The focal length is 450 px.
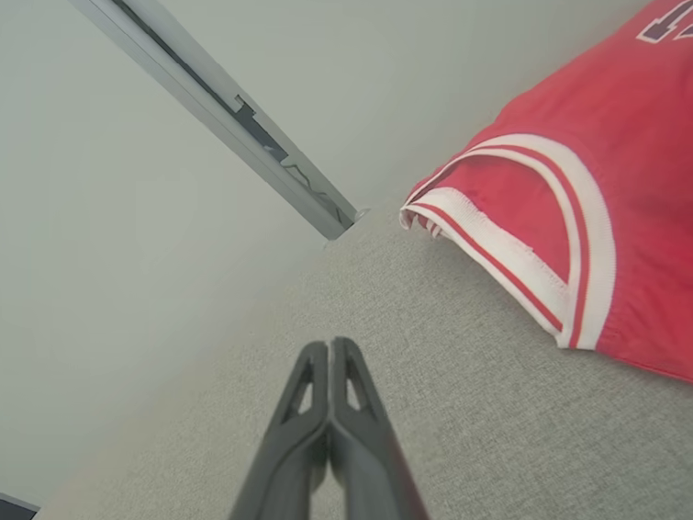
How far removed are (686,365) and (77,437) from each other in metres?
1.084

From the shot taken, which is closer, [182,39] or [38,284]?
[182,39]

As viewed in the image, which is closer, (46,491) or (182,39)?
(182,39)

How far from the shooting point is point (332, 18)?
652 mm

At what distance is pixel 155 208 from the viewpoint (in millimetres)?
731

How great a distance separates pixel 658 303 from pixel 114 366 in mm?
901

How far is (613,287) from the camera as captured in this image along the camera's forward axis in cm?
19.7

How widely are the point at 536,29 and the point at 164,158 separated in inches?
22.63

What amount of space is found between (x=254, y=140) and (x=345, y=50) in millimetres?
183

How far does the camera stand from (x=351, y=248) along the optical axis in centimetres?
44.6

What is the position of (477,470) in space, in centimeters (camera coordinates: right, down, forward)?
(6.2, 9.9, 20.4)

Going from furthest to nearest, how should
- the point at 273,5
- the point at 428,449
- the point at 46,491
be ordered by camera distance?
the point at 46,491 > the point at 273,5 > the point at 428,449

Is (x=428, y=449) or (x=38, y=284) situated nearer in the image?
(x=428, y=449)

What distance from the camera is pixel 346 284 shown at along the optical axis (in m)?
0.392

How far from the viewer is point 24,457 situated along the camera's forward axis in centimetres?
90.9

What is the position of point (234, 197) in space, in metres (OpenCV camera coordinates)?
(-0.183, -0.100, 0.746)

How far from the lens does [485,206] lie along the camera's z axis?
0.261 metres

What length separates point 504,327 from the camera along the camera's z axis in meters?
0.248

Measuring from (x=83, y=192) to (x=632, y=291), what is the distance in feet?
2.443

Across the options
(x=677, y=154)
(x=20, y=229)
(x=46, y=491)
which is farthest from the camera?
(x=46, y=491)

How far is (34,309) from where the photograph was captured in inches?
30.30

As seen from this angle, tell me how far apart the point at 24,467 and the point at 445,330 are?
3.615 feet

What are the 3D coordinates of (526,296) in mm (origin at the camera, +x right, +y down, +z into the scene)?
(87, 18, 222)
